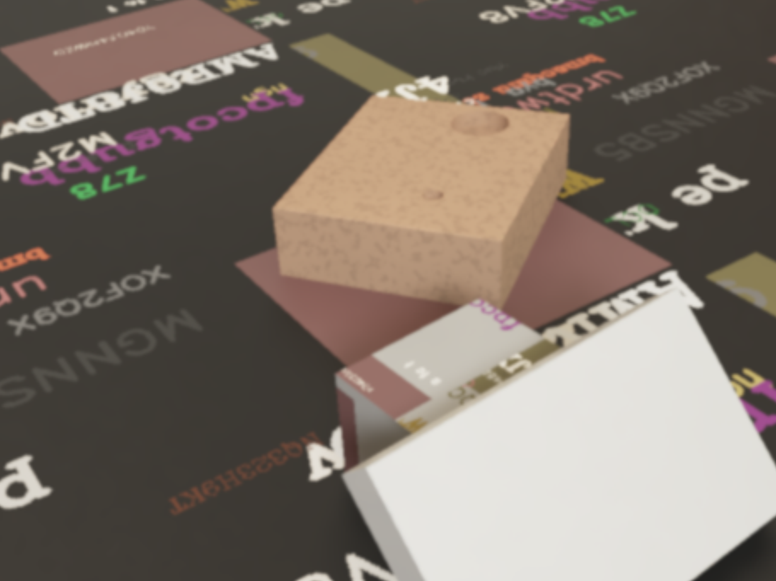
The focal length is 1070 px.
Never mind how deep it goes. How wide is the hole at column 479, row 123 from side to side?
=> Approx. 29 mm
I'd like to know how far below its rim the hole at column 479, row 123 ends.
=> Approx. 8 mm
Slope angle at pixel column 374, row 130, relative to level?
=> Approx. 0 deg
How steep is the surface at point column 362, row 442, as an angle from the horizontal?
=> Approx. 90 deg
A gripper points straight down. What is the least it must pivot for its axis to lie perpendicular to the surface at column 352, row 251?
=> Approx. 90 deg
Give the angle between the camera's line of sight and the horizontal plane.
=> Approx. 34 deg
